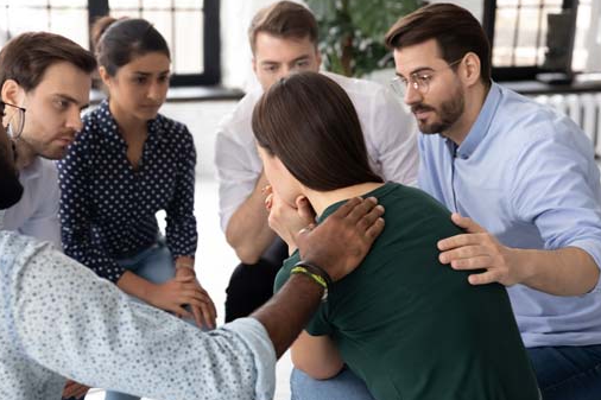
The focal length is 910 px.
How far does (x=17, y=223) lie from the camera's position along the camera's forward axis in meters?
2.41

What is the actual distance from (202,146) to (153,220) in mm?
3816

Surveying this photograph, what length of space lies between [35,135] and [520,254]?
1320 millimetres

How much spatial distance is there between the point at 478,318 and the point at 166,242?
165 centimetres

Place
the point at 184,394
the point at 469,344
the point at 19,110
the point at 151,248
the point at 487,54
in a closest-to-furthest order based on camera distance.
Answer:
the point at 184,394 → the point at 469,344 → the point at 19,110 → the point at 487,54 → the point at 151,248

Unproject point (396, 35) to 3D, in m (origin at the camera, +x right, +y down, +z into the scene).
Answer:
(0.25, -0.43, 2.36)

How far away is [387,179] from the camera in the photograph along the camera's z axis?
2.79 metres

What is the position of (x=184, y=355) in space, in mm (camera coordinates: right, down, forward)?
(-160, 215, 1246)

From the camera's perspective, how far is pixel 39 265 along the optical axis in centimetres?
121

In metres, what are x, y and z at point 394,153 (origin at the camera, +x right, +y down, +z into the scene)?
(0.29, -0.14, 2.78)

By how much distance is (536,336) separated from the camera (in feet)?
7.02

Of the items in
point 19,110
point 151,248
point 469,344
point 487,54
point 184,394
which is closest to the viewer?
point 184,394

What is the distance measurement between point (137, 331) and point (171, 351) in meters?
0.06

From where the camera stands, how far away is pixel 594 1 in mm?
7399

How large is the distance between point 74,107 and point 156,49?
50cm

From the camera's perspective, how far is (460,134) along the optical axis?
7.74ft

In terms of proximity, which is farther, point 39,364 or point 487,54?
point 487,54

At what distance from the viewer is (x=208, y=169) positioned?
676cm

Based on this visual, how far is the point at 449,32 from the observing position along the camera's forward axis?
2329 mm

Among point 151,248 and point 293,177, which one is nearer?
point 293,177

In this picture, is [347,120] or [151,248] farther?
[151,248]

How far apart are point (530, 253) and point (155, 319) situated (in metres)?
0.82

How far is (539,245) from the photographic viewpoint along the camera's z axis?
2185 mm
